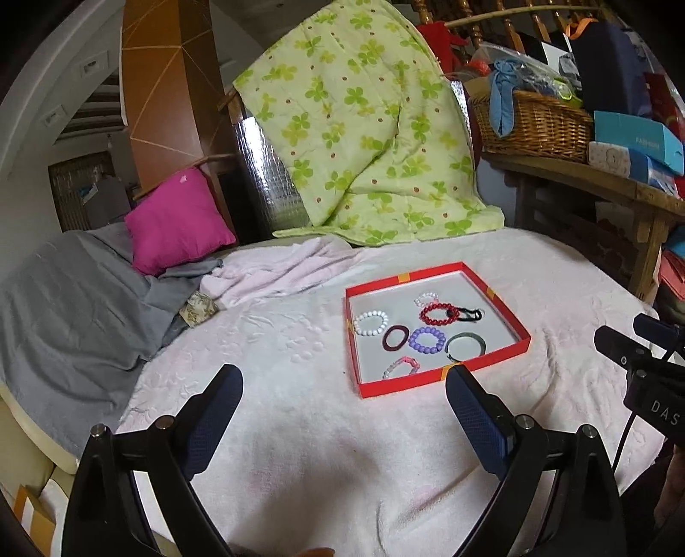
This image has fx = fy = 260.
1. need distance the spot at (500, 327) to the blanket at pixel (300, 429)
34.5 cm
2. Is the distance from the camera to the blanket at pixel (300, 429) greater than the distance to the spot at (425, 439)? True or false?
true
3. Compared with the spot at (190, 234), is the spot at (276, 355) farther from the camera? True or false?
false
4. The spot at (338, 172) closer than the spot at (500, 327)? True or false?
false
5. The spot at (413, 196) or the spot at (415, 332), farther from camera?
the spot at (413, 196)
